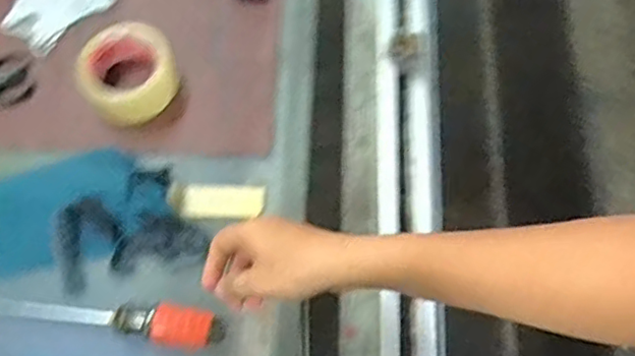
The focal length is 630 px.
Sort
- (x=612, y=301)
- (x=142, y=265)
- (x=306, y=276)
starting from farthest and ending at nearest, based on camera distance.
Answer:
(x=142, y=265), (x=306, y=276), (x=612, y=301)

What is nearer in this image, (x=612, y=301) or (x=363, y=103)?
(x=612, y=301)

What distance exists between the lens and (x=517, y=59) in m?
1.70

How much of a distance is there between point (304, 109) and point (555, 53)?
1176 millimetres

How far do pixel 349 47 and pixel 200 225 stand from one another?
27.7cm

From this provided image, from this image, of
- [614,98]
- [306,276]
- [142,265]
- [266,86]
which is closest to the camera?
[306,276]

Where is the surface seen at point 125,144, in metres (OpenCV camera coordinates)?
(-0.215, -0.037, 0.705)

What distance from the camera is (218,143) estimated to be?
0.70 meters

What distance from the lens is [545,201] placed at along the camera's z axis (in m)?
1.50

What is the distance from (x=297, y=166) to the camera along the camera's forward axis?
68.8cm

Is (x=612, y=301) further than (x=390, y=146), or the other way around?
(x=390, y=146)

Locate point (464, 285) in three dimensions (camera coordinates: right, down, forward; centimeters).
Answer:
(10.1, 7.4, 43.6)

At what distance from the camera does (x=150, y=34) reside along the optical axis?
688 millimetres

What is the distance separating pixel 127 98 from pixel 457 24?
47.07 inches

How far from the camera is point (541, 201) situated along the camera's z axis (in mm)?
1504

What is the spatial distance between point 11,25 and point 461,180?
1076 mm

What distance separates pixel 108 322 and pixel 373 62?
39.9 cm

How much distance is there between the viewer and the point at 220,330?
60.2cm

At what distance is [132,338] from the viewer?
0.60m

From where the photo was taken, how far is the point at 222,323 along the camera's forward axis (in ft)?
1.98

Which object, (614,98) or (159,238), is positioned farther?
(614,98)

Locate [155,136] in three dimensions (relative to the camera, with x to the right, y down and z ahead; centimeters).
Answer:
(-18.3, -4.6, 71.0)

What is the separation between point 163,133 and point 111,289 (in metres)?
0.18
